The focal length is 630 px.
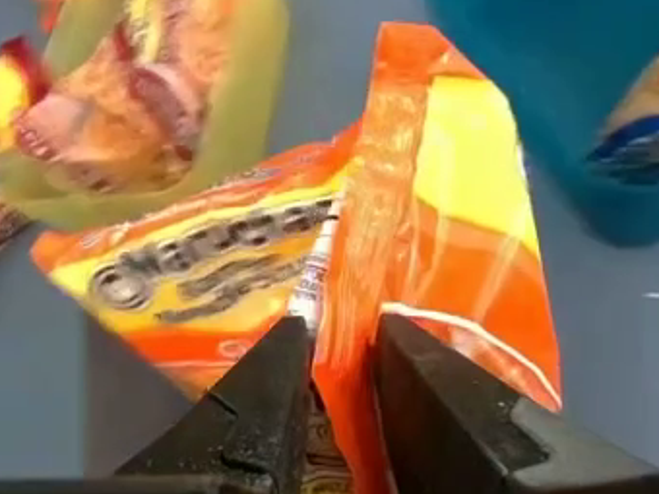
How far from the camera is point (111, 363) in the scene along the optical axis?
31.4 cm

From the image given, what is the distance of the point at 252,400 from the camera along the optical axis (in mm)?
74

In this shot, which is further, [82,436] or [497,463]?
[82,436]

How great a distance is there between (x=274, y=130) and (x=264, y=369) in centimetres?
27.1

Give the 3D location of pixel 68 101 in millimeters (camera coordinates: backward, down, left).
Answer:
(-261, -61, 111)

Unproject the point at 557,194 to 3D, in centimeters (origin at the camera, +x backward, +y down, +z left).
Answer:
(-27.5, -2.2, -9.7)

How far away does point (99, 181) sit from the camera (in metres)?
0.278

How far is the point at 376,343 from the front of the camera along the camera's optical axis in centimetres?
10.3

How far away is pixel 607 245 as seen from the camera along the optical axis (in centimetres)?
26.0

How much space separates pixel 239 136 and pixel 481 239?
0.225m

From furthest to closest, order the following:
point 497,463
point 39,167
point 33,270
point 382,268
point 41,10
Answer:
1. point 41,10
2. point 33,270
3. point 39,167
4. point 382,268
5. point 497,463

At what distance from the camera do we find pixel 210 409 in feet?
0.235

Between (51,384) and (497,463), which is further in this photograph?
(51,384)

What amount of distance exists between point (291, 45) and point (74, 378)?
21.8cm

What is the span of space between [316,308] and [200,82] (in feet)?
0.714

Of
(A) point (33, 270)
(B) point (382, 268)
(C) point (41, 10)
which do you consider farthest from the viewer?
(C) point (41, 10)

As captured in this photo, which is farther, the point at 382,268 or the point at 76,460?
the point at 76,460

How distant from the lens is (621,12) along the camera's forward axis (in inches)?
11.73

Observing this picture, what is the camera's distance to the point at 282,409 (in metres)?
0.072

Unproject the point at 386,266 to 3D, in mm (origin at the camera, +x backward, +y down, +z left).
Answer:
(-99, 3, -9)

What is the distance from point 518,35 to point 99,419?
10.95 inches

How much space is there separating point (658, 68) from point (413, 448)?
0.177 m

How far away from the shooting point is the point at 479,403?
73 millimetres
